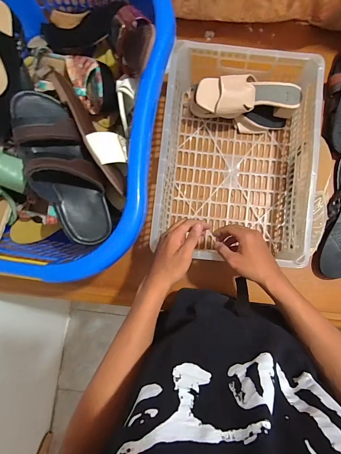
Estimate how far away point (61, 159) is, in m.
0.42
